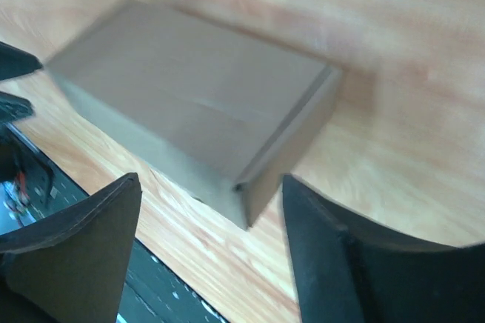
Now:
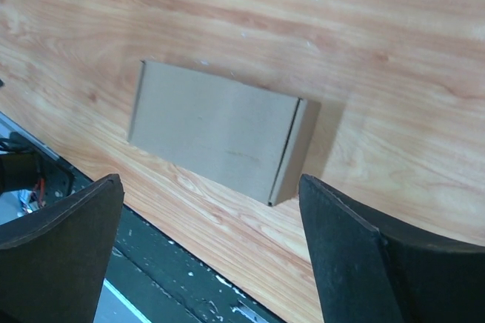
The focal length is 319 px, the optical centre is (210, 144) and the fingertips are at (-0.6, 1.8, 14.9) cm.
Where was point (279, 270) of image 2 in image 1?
[270, 310]
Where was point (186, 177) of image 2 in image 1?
[168, 192]
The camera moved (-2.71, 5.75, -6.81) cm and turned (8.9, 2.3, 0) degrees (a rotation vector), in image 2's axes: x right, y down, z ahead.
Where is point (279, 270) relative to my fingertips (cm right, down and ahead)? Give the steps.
Same point in image 1: (270, 310)
Lens distortion: small
Without the rotation = (270, 310) rotated by (-8.9, -2.3, 0) degrees = (262, 378)
Disparity in y = 378 - 270 = 108 px
Pixels from centre = 378 - 144 = 234 px
Depth = (focal length × move down - pixels from centre × move ahead) / disparity = (319 × 5.75 - 234 × (-6.81)) / 108 = (1834.25 - (-1593.54)) / 108 = 3427.79 / 108 = 31.7 cm
Right of the camera ≈ 7.0 cm
Down from the camera ≈ 12.7 cm
Offset = (right, down, depth) - fingertips = (7.0, 12.7, 31.7) - (-0.6, 1.8, 14.9) = (7.6, 10.9, 16.8) cm
Between the fingers? no
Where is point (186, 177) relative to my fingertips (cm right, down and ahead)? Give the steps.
Same point in image 1: (168, 192)
Lens distortion: small
Without the rotation = (168, 192) rotated by (-8.9, -2.3, 0) degrees = (153, 245)
Disparity in y = 245 - 177 = 68 px
Pixels from centre = 245 - 144 = 101 px
Depth = (focal length × move down - pixels from centre × move ahead) / disparity = (319 × 5.75 - 101 × (-6.81)) / 68 = (1834.25 - (-687.81)) / 68 = 2522.06 / 68 = 37.1 cm
Right of the camera = (x - centre x) × depth / focal length = (186 - 210) × 37.1 / 319 = -2.8 cm
Down from the camera = (y - centre y) × depth / focal length = (177 - 144) × 37.1 / 319 = 3.8 cm
Offset = (right, down, depth) - fingertips = (-2.8, 3.8, 37.1) - (-0.6, 1.8, 14.9) = (-2.2, 2.0, 22.2) cm
Between the fingers? no
